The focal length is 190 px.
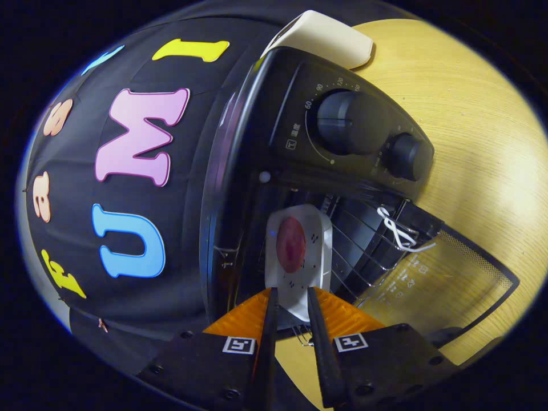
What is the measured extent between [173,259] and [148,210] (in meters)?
0.222

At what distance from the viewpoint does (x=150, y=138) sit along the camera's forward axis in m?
0.432

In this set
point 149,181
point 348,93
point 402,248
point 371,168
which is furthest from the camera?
point 149,181

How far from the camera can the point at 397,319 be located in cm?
15.4

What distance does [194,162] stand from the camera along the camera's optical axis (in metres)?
0.512

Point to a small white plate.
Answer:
(318, 239)

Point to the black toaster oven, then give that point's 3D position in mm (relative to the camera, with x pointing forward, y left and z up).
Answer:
[287, 115], at (76, -5, 47)

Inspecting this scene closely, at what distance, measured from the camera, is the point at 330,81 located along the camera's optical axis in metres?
0.072

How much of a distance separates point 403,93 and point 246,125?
260 mm

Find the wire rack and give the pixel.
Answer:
(361,252)

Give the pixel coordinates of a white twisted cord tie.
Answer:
(399, 232)

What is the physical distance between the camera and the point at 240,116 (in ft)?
0.235

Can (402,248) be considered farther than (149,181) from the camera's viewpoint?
No

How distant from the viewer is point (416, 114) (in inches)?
6.30

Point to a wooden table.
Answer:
(482, 142)

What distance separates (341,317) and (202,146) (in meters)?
0.558

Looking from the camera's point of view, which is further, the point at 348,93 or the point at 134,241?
the point at 134,241

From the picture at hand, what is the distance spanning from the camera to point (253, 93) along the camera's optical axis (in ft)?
0.219

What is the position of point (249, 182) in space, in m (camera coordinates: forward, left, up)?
(0.085, 0.011, 0.012)

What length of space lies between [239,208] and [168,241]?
23.74 inches

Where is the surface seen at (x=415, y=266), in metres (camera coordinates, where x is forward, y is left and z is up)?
(0.157, -0.160, -0.080)

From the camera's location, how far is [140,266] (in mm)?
542
